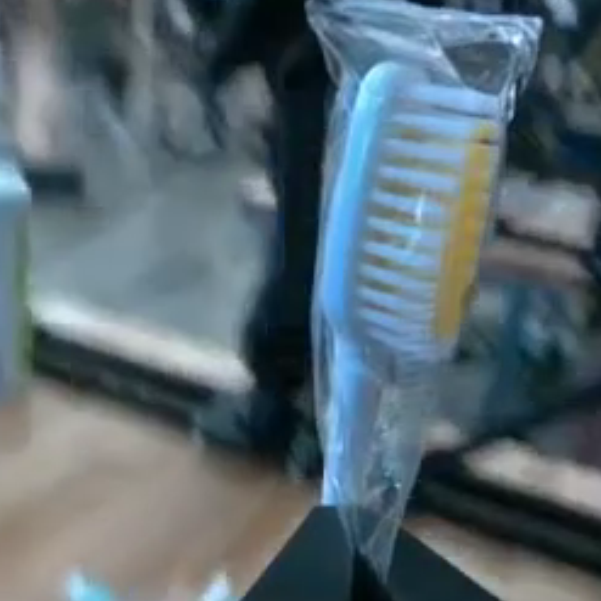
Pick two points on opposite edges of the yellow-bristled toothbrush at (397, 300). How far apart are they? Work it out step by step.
Physical size ≈ 1.8 cm
Opposite edges: (320, 282), (462, 315)
Apparent size = √((462 - 320)² + (315 - 282)²) = 146 px
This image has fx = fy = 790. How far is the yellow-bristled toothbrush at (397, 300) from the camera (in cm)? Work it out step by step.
Distance from the camera = focal length · physical size / apparent size = 790 · 1.8 / 146 = 9.7 cm
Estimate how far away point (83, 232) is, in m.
4.33
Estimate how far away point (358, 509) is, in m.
0.10
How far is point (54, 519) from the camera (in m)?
0.64
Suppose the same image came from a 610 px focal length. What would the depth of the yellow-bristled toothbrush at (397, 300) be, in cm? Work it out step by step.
Distance from the camera = focal length · physical size / apparent size = 610 · 1.8 / 146 = 7.5 cm
